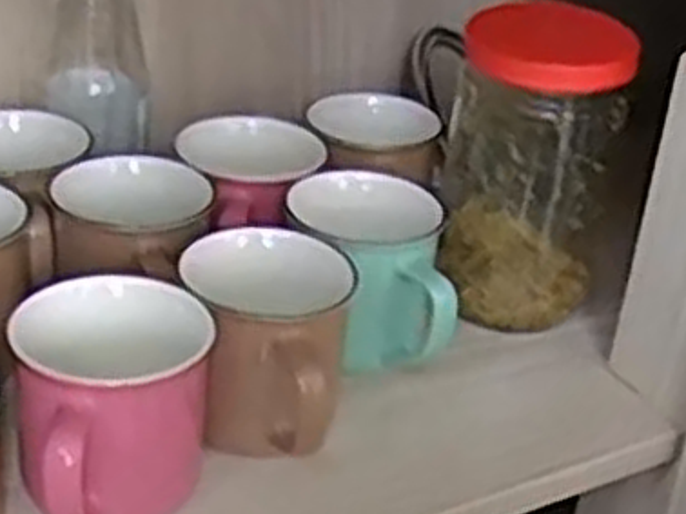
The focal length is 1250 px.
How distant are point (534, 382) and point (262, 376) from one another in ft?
0.611

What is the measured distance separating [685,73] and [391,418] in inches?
9.18

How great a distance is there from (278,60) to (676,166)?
1.060 feet

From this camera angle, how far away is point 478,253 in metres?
0.755

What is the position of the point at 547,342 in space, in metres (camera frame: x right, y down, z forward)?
(0.120, 0.050, 0.735)

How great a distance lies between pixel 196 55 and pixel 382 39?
150 millimetres

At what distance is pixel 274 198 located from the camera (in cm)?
68.4

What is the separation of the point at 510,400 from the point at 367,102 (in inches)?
8.71

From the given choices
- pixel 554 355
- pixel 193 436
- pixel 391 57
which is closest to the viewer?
pixel 193 436

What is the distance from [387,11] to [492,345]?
0.284 meters

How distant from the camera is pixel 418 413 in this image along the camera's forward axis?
673mm

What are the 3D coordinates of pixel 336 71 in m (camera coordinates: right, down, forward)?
(-0.004, -0.132, 0.892)

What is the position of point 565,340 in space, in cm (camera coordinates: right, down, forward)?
(13.2, 5.0, 73.8)

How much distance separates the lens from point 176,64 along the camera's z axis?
0.810 meters

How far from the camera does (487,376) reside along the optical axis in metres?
0.710

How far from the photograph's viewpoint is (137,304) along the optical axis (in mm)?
562

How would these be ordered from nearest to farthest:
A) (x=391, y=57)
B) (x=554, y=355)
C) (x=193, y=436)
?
1. (x=193, y=436)
2. (x=554, y=355)
3. (x=391, y=57)

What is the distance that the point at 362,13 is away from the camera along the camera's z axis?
883 mm

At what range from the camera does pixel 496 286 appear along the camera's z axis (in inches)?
28.82

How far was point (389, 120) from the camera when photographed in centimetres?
79.4

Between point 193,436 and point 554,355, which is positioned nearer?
point 193,436
